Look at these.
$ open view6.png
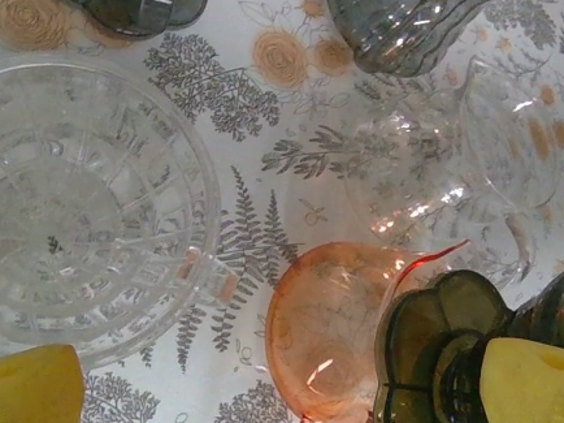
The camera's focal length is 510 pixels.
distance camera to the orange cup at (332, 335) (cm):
30.2
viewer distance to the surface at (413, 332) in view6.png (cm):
17.8
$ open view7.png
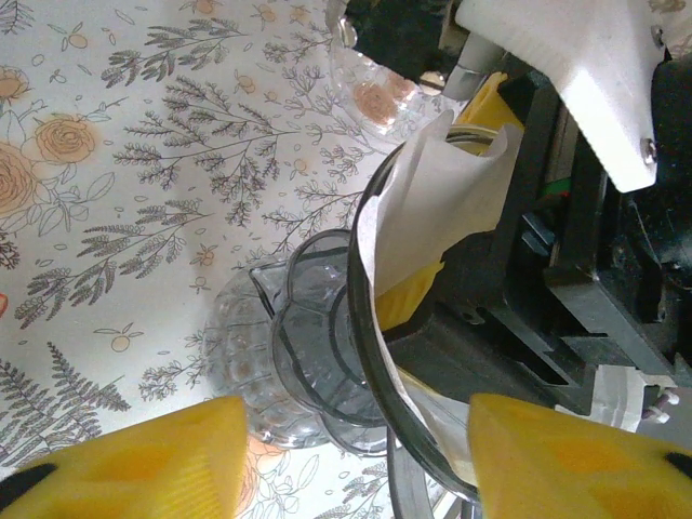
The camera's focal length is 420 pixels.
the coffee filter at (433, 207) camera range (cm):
11.5
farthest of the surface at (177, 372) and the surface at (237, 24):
surface at (237, 24)
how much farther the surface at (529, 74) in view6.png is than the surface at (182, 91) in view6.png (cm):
18.0
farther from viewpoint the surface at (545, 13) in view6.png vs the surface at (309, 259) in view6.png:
surface at (545, 13) in view6.png
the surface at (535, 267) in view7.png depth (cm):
9.5
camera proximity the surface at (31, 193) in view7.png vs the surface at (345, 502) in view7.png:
surface at (31, 193) in view7.png
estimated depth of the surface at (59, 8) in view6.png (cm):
25.5
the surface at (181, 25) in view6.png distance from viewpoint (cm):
28.4
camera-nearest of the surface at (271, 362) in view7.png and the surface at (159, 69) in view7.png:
surface at (271, 362) in view7.png
